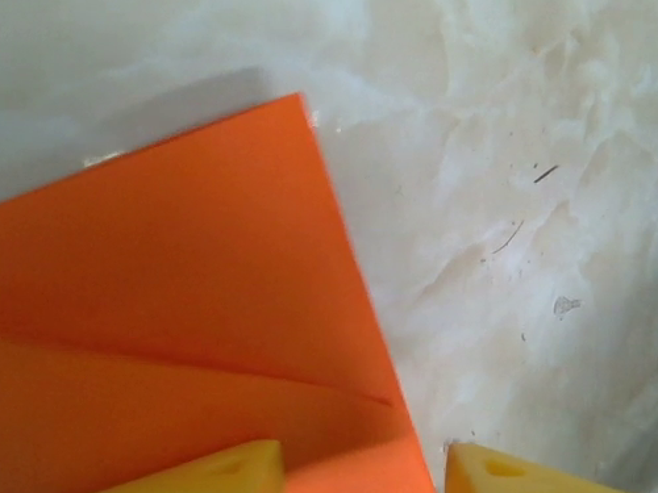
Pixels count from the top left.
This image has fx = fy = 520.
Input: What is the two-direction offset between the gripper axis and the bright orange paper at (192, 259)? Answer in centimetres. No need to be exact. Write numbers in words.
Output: Three centimetres left, four centimetres up.
